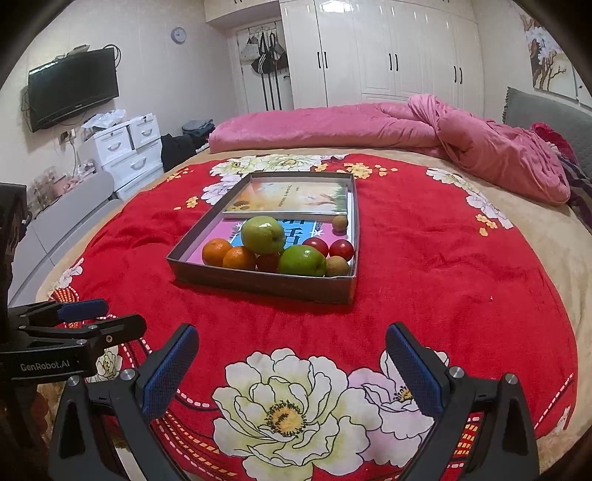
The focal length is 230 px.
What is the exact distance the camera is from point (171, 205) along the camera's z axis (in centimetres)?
43.7

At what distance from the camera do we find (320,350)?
18.6 cm

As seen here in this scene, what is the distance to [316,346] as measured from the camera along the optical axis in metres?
0.19

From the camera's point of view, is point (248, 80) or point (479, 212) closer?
point (479, 212)

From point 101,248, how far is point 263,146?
2.167 feet

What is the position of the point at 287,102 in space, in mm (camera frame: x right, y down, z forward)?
(-93, -2296, 2762)

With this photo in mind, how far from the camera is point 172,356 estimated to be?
3.06 inches

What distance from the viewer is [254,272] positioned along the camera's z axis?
0.22m

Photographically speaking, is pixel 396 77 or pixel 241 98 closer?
pixel 396 77

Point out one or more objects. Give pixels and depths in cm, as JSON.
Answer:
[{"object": "darker green apple", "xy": [302, 260], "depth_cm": 21.4}, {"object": "book", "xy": [292, 196], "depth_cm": 40.3}, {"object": "grey tray", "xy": [259, 283], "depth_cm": 23.1}, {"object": "bed", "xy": [463, 281], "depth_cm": 21.4}, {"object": "small brown fruit", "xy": [337, 265], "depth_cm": 23.2}, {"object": "pale green apple", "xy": [263, 234], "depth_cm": 22.2}]

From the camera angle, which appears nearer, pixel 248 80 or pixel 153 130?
pixel 153 130

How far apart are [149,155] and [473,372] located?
1.84 metres

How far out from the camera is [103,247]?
1.101 ft

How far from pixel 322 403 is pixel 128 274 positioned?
0.31 meters

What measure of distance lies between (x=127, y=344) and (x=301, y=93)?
286.9cm

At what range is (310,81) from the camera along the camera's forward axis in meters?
2.04

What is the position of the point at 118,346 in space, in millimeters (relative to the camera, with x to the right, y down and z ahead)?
(-205, 102, 192)

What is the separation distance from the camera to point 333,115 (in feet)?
2.50
